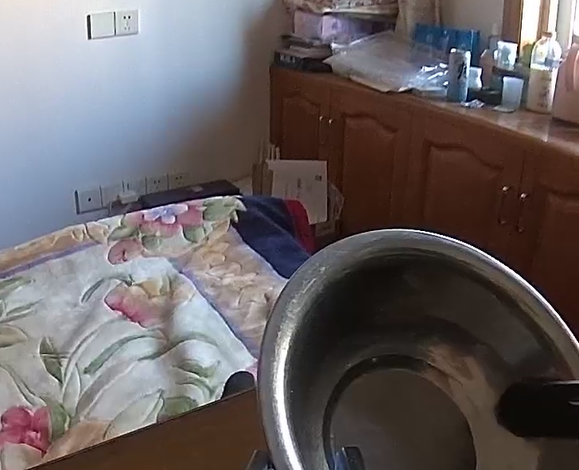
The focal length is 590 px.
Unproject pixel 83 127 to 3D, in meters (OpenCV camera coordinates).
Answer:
(-0.686, -0.377, 1.891)

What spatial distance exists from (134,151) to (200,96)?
0.995 ft

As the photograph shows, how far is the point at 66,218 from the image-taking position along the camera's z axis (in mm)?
1959

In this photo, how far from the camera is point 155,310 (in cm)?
99.7

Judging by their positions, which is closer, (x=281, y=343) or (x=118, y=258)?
(x=281, y=343)

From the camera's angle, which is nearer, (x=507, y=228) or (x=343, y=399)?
(x=343, y=399)

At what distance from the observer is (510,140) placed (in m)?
1.31

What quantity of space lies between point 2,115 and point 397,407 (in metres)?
1.86

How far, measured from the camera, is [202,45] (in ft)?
6.59

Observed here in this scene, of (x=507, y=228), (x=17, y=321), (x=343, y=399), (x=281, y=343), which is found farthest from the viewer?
(x=507, y=228)

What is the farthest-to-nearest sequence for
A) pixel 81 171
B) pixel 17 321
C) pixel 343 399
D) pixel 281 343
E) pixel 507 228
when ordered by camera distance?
pixel 81 171 > pixel 507 228 > pixel 17 321 > pixel 343 399 > pixel 281 343

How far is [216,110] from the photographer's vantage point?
6.961 feet

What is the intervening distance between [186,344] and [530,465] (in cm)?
77.0

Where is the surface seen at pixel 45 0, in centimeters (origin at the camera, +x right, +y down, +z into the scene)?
(-76.7, -77.0, 166.8)

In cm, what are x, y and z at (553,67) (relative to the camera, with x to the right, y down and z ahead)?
(70.6, -48.2, 146.3)

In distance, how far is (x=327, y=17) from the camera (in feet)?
6.25

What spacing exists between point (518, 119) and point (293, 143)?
0.91m

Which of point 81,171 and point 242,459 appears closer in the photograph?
point 242,459

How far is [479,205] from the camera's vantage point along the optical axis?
1432mm

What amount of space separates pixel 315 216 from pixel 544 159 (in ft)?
2.98

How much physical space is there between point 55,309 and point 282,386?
3.113ft

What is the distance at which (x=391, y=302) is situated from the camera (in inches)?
7.78

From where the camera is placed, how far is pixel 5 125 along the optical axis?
1.75 metres
